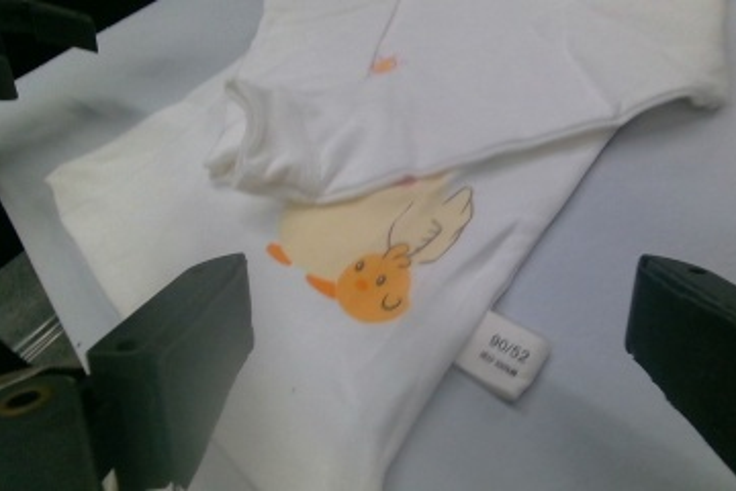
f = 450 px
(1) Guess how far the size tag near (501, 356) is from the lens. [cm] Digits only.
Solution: 14.3
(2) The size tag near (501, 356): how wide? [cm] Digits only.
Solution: 2.2
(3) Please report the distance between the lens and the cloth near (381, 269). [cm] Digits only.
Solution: 17.7
